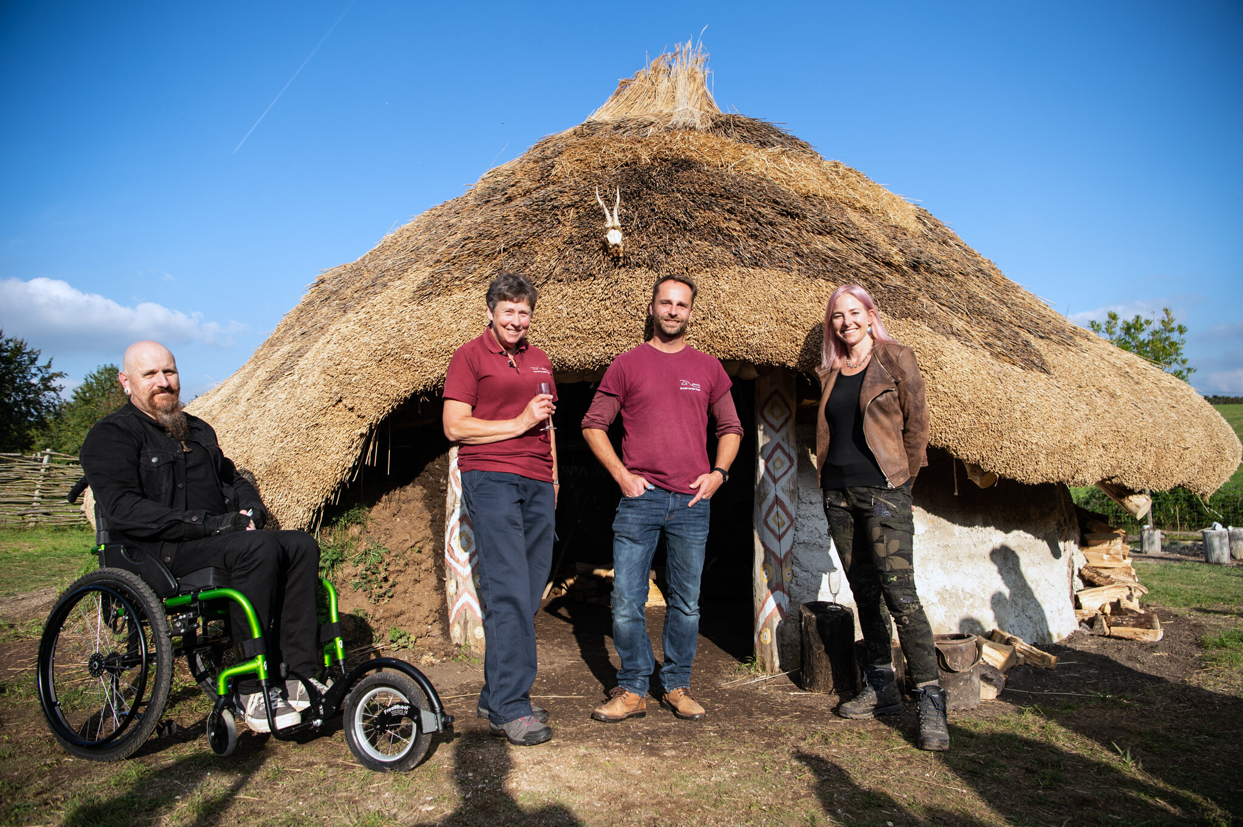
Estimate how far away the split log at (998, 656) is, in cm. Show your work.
Edges: (981, 656), (1016, 656)
Physical span ≈ 21.4 cm
Apparent span = 1016 − 981 = 35 px
Focal length ≈ 690 px
Distance = focal length × physical span ÷ apparent span = 690 × 21.4 ÷ 35 = 421.9 cm
